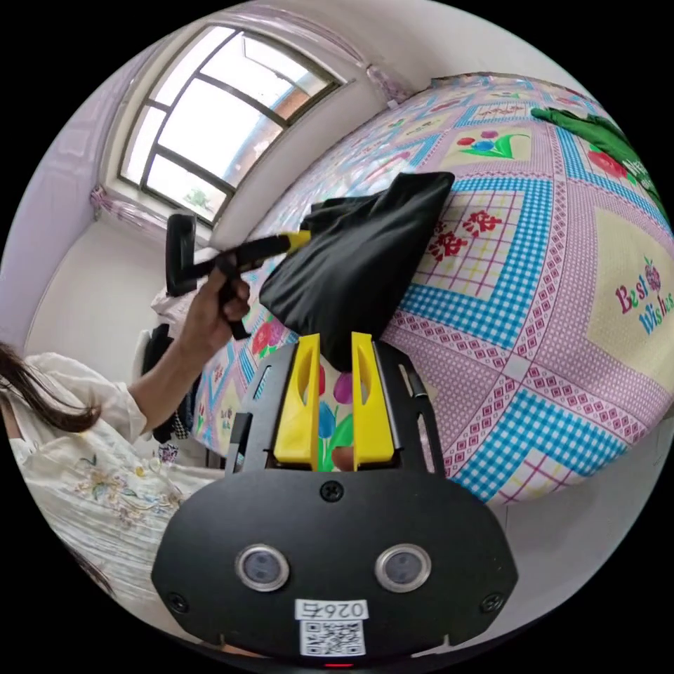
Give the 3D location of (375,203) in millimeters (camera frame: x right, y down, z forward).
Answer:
(67, -237, 287)

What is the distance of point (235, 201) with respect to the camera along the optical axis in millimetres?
1571

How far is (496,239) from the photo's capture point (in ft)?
0.521

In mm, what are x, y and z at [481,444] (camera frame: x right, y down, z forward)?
(121, 86, 125)

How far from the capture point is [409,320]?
21.1 centimetres

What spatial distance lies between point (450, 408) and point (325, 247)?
13.43 inches

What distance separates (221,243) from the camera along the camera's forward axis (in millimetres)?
1921

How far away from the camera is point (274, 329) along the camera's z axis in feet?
1.465

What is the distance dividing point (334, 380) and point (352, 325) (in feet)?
0.252

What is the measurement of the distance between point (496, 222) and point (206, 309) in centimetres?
37.7

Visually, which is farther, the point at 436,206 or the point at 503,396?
the point at 436,206

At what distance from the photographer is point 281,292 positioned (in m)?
0.404

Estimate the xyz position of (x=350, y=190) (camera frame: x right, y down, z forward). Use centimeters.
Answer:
(4.3, -44.7, 48.4)

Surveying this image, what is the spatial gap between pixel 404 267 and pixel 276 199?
206.0cm

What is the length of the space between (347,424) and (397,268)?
196mm

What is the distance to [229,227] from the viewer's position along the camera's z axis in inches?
70.45

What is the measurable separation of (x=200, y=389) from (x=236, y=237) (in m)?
1.818

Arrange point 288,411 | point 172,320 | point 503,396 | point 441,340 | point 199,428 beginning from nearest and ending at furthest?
1. point 288,411
2. point 503,396
3. point 441,340
4. point 199,428
5. point 172,320

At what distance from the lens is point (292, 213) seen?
860 mm

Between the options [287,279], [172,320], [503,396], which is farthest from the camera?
[172,320]

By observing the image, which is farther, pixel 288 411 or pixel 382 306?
pixel 382 306

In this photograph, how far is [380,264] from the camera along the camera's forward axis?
219mm

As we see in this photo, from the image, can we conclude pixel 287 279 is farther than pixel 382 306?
Yes
